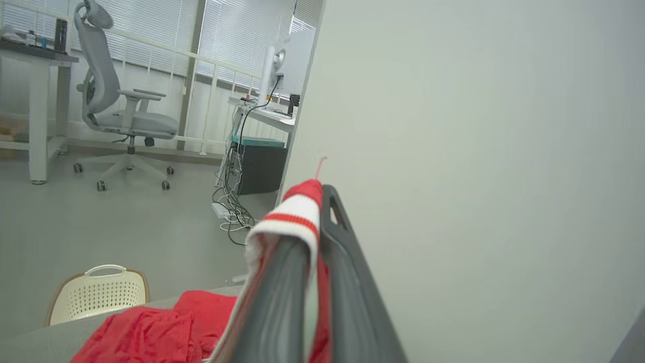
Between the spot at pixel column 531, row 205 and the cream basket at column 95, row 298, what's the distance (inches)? Looks like 49.9 in.
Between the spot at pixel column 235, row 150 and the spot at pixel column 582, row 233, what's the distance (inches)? Looks like 86.0 in.
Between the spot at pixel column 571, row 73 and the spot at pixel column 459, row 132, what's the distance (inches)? Looks like 8.1 in.
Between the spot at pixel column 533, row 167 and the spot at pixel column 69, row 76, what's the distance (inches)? Looks like 125.2 in.
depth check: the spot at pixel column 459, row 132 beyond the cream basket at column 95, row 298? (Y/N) N.
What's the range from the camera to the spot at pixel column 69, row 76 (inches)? That's 81.1 in.
